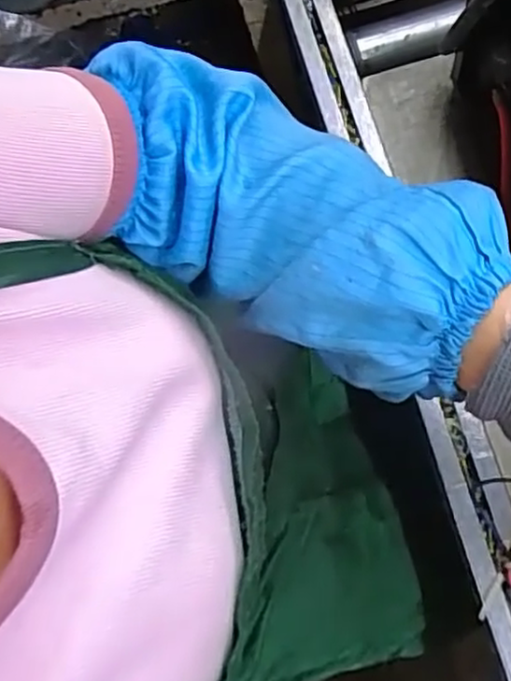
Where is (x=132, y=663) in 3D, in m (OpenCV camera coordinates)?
(-0.035, 0.097, 0.253)

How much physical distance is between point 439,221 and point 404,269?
2.5cm

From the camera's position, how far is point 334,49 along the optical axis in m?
0.529

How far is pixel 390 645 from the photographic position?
61.5cm

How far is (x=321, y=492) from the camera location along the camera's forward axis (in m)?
0.578

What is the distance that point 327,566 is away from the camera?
57.8 centimetres

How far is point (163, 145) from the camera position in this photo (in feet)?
0.951

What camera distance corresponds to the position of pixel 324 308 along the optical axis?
0.277 metres

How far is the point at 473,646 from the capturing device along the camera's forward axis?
3.303 feet

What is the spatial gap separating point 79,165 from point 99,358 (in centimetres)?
7.7

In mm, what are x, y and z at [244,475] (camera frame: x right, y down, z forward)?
(-2, 53, 307)

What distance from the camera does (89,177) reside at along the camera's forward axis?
273 millimetres

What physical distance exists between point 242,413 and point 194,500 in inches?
1.53

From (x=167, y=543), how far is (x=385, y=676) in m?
0.994

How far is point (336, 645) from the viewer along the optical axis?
0.597m

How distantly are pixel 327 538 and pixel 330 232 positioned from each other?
0.361 m

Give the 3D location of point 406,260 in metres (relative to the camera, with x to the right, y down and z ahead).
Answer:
(0.060, -0.032, 0.255)

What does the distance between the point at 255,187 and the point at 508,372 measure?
0.133 m
